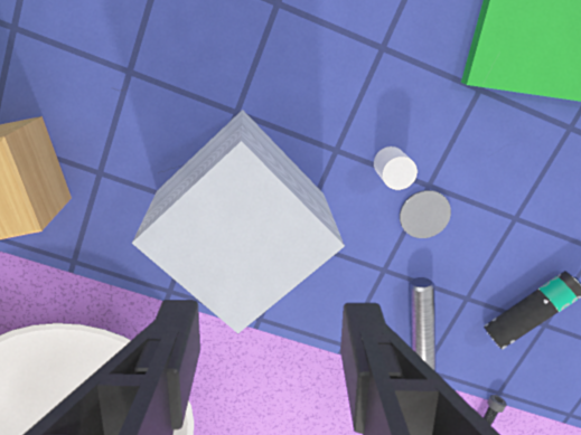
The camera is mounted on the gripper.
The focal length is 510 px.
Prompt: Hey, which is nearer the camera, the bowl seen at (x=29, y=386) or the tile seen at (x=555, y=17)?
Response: The tile

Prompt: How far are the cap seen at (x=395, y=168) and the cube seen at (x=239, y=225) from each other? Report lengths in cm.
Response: 7.8 cm

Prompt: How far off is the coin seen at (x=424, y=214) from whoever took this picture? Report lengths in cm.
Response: 24.6 cm

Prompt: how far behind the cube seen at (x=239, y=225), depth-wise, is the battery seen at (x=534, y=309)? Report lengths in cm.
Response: 7.8 cm

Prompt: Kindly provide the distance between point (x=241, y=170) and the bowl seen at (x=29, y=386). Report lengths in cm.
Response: 18.6 cm

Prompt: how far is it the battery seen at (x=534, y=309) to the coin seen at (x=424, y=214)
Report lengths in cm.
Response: 7.6 cm

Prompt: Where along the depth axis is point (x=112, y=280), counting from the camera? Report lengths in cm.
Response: 24.9 cm

